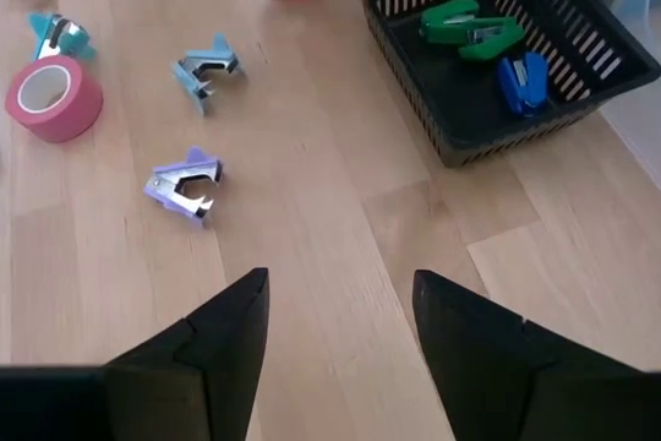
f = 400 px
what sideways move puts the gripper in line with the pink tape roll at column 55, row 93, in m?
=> Left 0.204 m.
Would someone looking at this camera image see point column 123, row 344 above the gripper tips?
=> No.
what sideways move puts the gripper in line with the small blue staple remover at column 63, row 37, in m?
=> Left 0.205 m.
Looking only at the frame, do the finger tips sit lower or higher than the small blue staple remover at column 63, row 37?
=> Lower.
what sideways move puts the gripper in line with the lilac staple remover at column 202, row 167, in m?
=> Left 0.078 m.
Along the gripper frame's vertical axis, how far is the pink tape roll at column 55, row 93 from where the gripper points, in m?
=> Up 0.040 m.
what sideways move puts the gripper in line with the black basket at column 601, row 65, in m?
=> Right 0.153 m.
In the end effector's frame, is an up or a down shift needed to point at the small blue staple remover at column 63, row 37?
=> Up.
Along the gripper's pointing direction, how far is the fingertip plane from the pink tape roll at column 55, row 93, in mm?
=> ~219 mm.
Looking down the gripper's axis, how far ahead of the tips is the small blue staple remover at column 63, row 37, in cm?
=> ~24.6 cm.
